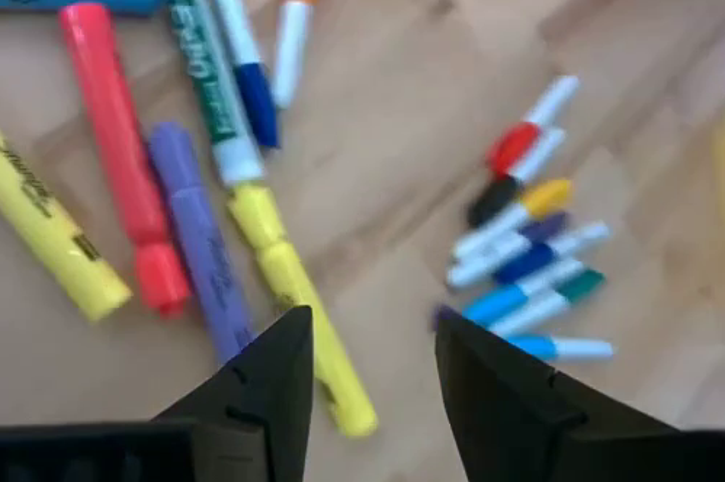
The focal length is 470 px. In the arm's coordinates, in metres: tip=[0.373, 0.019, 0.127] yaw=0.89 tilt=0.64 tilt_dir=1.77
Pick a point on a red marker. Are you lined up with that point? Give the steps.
Red marker: at (83, 18)
Where the gripper would land, going straight down: (254, 321)
Offset right in the image ~ -0.075 m
Offset up in the image ~ 0.116 m
Image right, in the arm's axes = (cos(yaw), sin(yaw)) = (cos(0.89), sin(0.89)) = (0.629, 0.777)
Image up, in the arm's axes = (-sin(yaw), cos(yaw)) = (-0.777, 0.629)
Move = offset right * image right + offset up * image up = -0.075 * (0.629, 0.777) + 0.116 * (-0.777, 0.629) = (-0.137, 0.015) m
Target = tip + move = (0.373, 0.019) + (-0.137, 0.015) = (0.236, 0.034) m
Length of the move = sqrt((-0.137)**2 + 0.015**2) = 0.138 m
Lined up (within 0.02 m)? 0.138 >= 0.02, so no
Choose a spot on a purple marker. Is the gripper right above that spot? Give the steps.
Purple marker: at (199, 238)
Where the gripper would land, going straight down: (254, 321)
Offset right in the image ~ -0.028 m
Offset up in the image ~ 0.034 m
Image right, in the arm's axes = (cos(yaw), sin(yaw)) = (cos(0.89), sin(0.89)) = (0.629, 0.777)
Image up, in the arm's axes = (-sin(yaw), cos(yaw)) = (-0.777, 0.629)
Move = offset right * image right + offset up * image up = -0.028 * (0.629, 0.777) + 0.034 * (-0.777, 0.629) = (-0.044, 0.000) m
Target = tip + move = (0.373, 0.019) + (-0.044, 0.000) = (0.329, 0.019) m
Length of the move = sqrt((-0.044)**2 + 0.000**2) = 0.044 m
Lined up (within 0.02 m)? 0.044 >= 0.02, so no
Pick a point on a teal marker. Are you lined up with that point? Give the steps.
Teal marker: at (236, 150)
Where the gripper would land, going straight down: (254, 321)
Offset right in the image ~ -0.015 m
Offset up in the image ~ 0.071 m
Image right, in the arm's axes = (cos(yaw), sin(yaw)) = (cos(0.89), sin(0.89)) = (0.629, 0.777)
Image up, in the arm's axes = (-sin(yaw), cos(yaw)) = (-0.777, 0.629)
Move = offset right * image right + offset up * image up = -0.015 * (0.629, 0.777) + 0.071 * (-0.777, 0.629) = (-0.065, 0.033) m
Target = tip + move = (0.373, 0.019) + (-0.065, 0.033) = (0.308, 0.052) m
Length of the move = sqrt((-0.065)**2 + 0.033**2) = 0.073 m
Lined up (within 0.02 m)? 0.073 >= 0.02, so no
